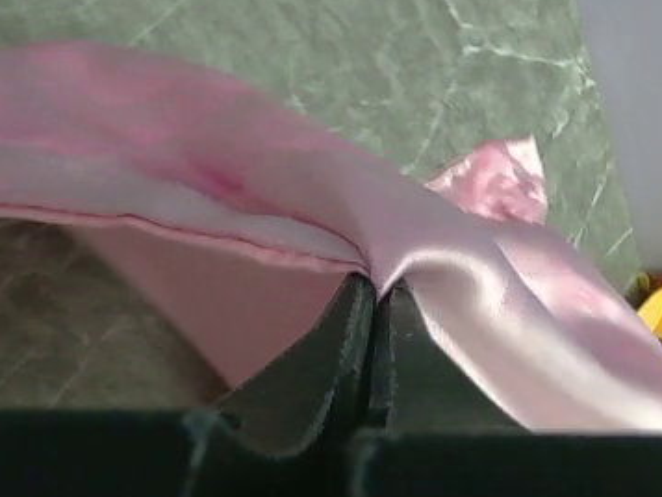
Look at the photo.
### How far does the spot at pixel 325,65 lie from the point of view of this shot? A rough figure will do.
15 inches.

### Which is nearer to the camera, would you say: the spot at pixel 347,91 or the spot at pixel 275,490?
The spot at pixel 275,490.

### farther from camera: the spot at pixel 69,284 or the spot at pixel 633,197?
The spot at pixel 633,197.

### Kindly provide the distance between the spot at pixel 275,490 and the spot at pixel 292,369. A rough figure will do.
2 inches.

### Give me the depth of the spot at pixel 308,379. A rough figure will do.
4 inches.

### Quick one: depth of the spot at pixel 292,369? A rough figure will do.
4 inches.

